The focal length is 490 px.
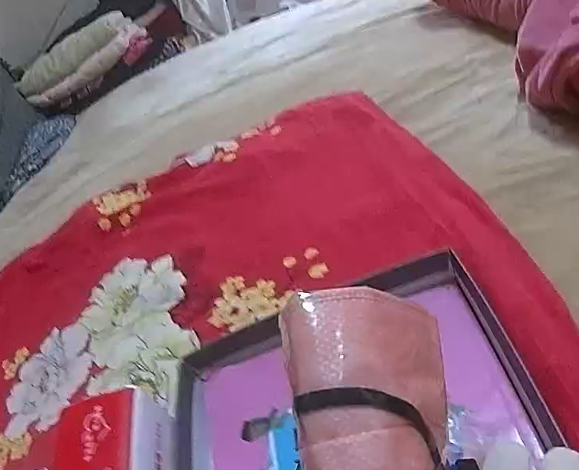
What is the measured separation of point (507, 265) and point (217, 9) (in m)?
2.337

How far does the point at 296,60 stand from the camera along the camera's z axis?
1.040 metres

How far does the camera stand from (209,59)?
1434 mm

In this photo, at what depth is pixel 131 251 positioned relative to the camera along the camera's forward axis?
60.2cm

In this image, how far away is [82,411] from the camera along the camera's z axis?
11.28 inches

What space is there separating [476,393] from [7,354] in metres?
0.605

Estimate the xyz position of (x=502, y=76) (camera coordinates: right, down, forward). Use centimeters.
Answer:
(29.1, -24.5, 63.2)

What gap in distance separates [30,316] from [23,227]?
0.449m

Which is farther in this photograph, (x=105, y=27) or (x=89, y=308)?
(x=105, y=27)

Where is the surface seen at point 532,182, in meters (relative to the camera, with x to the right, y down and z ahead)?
(0.226, -0.059, 0.419)

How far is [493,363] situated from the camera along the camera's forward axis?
0.907ft

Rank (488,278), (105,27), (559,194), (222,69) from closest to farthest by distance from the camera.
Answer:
(488,278), (559,194), (222,69), (105,27)

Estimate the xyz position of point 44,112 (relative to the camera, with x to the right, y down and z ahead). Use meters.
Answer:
(-1.042, -0.564, 1.822)

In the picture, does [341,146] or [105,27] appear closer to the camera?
[341,146]

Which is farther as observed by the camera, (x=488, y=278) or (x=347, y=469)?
(x=488, y=278)

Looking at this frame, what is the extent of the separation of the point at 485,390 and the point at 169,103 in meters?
1.110

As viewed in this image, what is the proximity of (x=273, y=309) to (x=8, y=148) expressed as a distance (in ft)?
5.073

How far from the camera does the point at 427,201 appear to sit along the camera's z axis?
0.434 m

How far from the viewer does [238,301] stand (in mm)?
444

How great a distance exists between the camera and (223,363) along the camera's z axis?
1.198ft

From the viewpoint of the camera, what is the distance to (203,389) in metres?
0.357

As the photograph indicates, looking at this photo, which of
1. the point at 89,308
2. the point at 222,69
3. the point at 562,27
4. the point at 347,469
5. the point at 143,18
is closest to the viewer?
the point at 347,469

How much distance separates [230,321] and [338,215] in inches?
5.83
